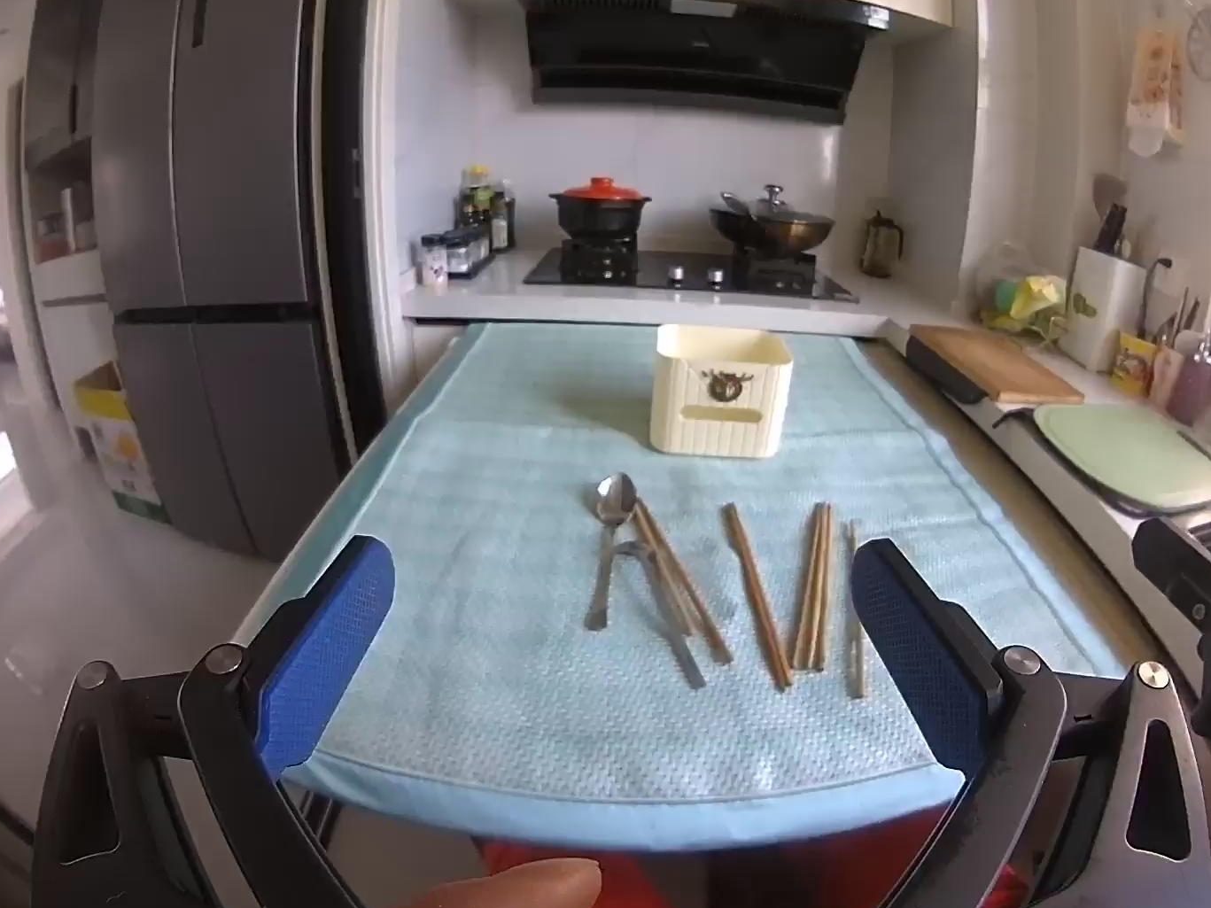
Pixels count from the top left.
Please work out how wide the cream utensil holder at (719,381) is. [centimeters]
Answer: 15.8 centimeters.
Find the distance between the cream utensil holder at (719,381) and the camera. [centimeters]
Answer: 61.1 centimeters.
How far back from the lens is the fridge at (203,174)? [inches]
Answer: 35.5 inches.
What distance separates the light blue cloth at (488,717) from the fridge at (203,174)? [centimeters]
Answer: 124.9 centimeters.
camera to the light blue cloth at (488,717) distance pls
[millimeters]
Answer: 320 millimeters.
